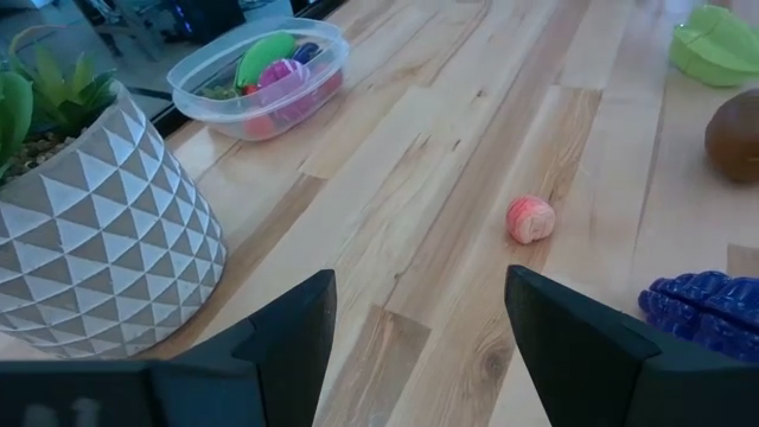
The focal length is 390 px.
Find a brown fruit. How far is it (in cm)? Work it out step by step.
Pixel: (733, 125)
Opposite edges: (732, 99), (732, 179)
Size in pixels = 179 - 99 = 80 px
Real size ≈ 5.0 cm
Depth = focal length × real size / size in pixels = 390 × 5.0 / 80 = 24.4 cm
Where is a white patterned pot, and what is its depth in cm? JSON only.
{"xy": [114, 253], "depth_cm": 19.4}
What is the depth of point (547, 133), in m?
0.307
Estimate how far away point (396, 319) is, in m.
0.224
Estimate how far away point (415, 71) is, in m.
0.416
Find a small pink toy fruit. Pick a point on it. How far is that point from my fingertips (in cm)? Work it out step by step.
Where the fingertips would meet: at (419, 285), depth ≈ 11.0 cm
Small pink toy fruit: at (530, 215), depth ≈ 22.7 cm
Ahead = object depth - fingertip depth = 22.7 - 11.0 = 11.7 cm
Right of the fingertips ≈ 7.7 cm
Down from the fingertips ≈ -2.1 cm
Distance = √(ahead² + right² + down²) = √(11.7² + 7.7² + (-2.1)²) = 14.2 cm
